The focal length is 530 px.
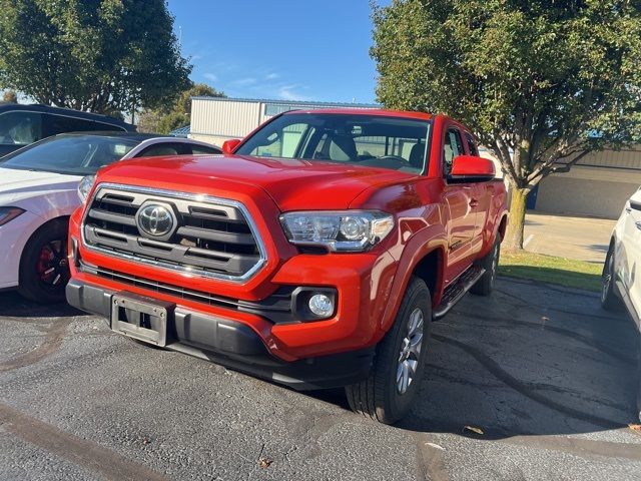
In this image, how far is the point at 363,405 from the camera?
3.12 meters

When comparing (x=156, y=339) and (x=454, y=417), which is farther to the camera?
(x=454, y=417)

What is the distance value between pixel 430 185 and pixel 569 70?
7.37 meters

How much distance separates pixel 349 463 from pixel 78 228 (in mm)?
2155

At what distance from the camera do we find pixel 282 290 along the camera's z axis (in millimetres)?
2656

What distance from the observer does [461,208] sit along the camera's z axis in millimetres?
4250

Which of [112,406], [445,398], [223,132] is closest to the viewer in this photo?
[112,406]

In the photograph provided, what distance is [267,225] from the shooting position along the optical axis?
103 inches

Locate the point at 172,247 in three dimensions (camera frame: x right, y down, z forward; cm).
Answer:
(-79, 3, 284)

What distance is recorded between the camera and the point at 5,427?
2832 millimetres

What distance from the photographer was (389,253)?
2.77 m

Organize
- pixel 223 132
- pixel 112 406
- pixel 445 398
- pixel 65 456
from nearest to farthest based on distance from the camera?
pixel 65 456, pixel 112 406, pixel 445 398, pixel 223 132

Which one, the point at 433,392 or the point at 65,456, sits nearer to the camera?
the point at 65,456

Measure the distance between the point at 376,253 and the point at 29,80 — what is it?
17365 mm

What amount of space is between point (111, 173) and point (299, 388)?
5.55 feet

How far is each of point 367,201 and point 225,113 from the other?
96.1ft

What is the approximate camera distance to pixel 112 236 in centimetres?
312

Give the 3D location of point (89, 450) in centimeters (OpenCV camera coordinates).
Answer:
(-117, 106, 269)

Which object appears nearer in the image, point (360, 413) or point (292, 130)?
point (360, 413)

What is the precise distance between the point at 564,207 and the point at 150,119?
3632 centimetres

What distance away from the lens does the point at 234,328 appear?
2.61 m

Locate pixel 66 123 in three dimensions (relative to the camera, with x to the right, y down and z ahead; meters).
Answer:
(-3.93, -1.81, 8.22)

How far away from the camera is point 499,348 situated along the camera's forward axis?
4.89m
